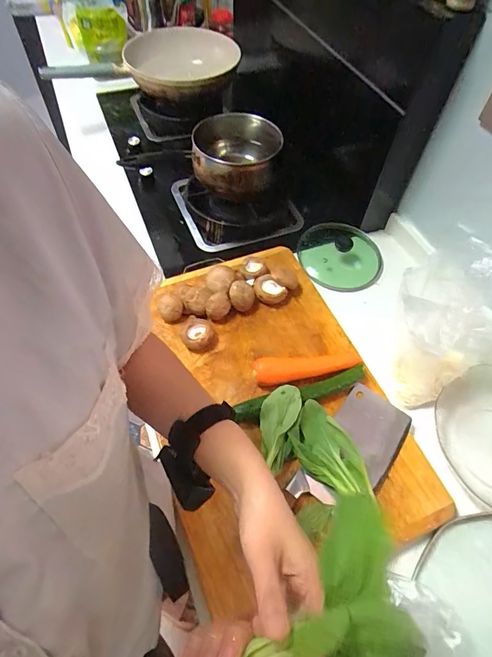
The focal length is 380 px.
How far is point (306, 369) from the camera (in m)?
0.614
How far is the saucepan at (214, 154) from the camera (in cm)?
83.0
